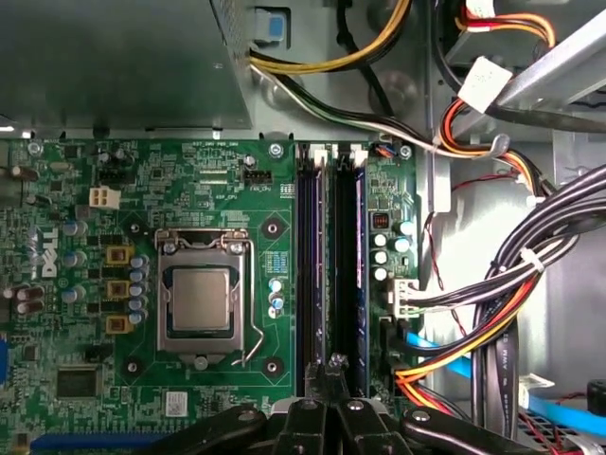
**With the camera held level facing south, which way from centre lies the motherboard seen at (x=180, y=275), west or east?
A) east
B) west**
A

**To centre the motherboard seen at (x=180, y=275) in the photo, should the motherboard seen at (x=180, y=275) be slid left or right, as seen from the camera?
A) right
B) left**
A

